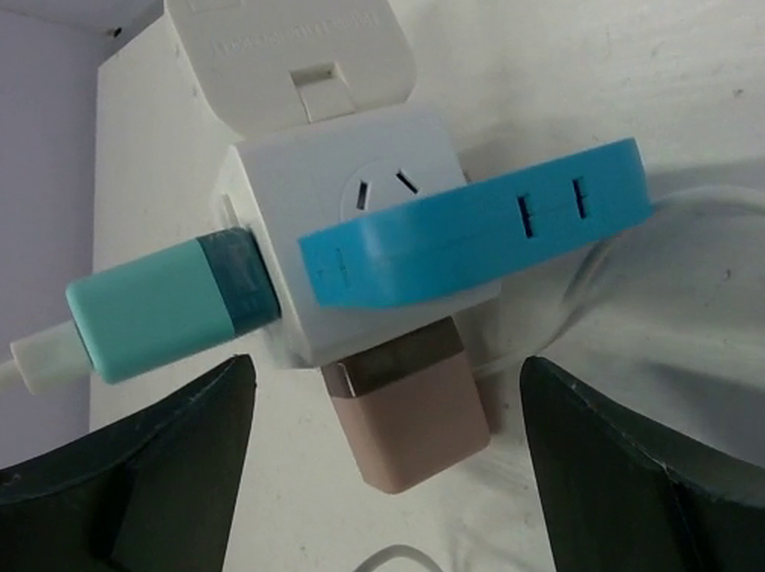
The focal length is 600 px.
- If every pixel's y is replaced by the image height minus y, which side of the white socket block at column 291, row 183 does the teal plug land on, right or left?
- Left
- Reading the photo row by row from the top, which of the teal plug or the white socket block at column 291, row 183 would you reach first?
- The white socket block
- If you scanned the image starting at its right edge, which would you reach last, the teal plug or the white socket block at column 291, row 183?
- The teal plug
